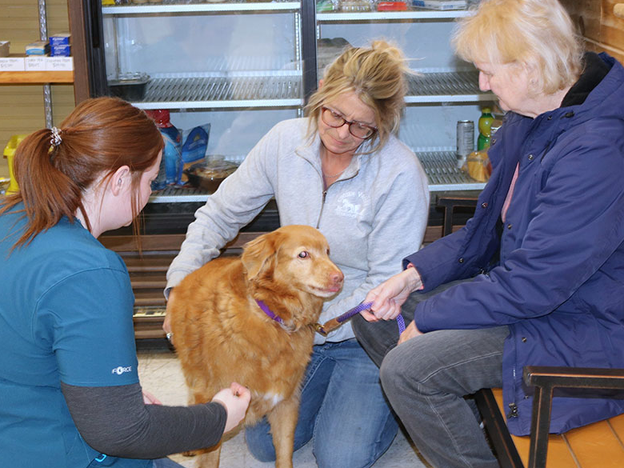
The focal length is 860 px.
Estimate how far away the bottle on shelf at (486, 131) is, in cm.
431.2
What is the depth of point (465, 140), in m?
4.398
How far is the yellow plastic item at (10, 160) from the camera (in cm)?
421.5
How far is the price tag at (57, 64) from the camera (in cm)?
387.9
